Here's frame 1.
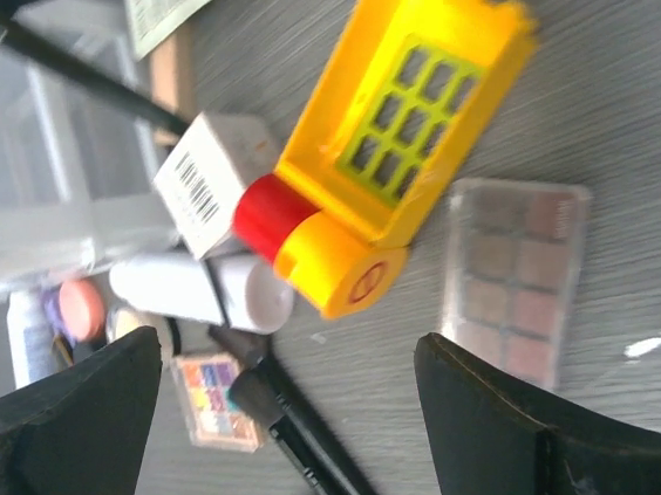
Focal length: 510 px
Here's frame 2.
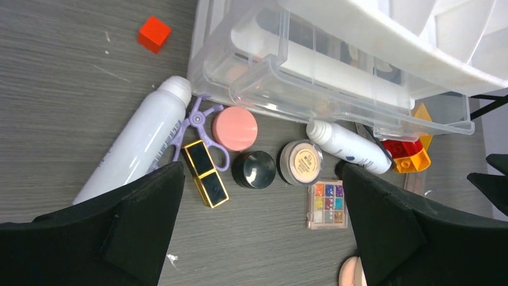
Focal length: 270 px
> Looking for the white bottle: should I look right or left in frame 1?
left
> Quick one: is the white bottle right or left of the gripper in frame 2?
left
